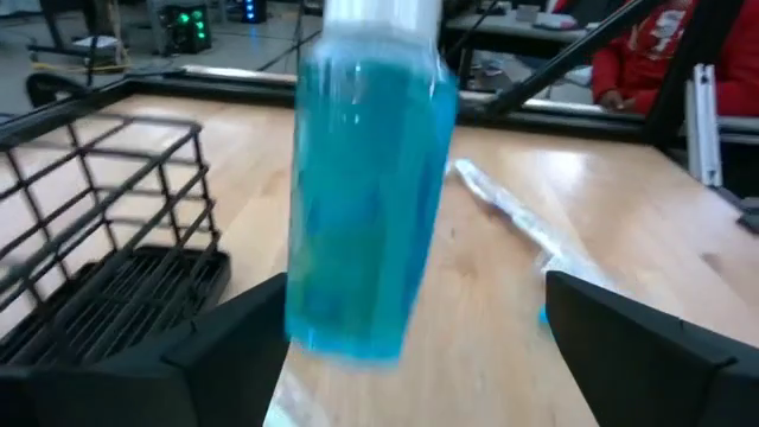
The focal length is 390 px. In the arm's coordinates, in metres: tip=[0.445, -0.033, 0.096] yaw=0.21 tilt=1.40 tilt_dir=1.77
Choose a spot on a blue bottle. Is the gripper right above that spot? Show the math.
Blue bottle: pixel (368, 191)
Where the gripper would land: below the picture
Error right in the picture ≈ -0.015 m
Error up in the picture ≈ -0.019 m (measured parallel to the ground, though from here the point appears above the landing spot)
Picture right, in the arm's axes = (cos(yaw), sin(yaw)) = (cos(0.21), sin(0.21)) = (0.978, 0.208)
Picture up, in the arm's axes = (-sin(yaw), cos(yaw)) = (-0.208, 0.978)
Move = error right · picture right + error up · picture up = -0.015 · (0.978, 0.208) + (-0.019) · (-0.208, 0.978) = (-0.011, -0.022) m
Goal = tip + move = (0.445, -0.033) + (-0.011, -0.022) = (0.434, -0.055) m
Length of the move = √((-0.011)² + (-0.022)²) = 0.025 m
Lined up (within 0.02 m)? 0.025 ≥ 0.02, so no
